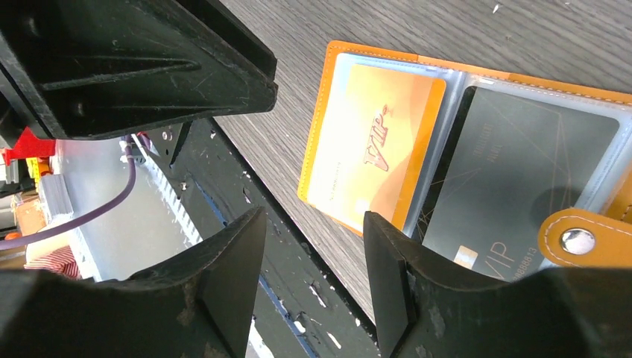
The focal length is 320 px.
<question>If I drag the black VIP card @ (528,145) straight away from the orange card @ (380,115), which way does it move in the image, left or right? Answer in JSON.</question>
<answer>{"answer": "right"}</answer>
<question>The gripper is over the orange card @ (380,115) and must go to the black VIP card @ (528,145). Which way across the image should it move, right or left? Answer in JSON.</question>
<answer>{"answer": "right"}</answer>
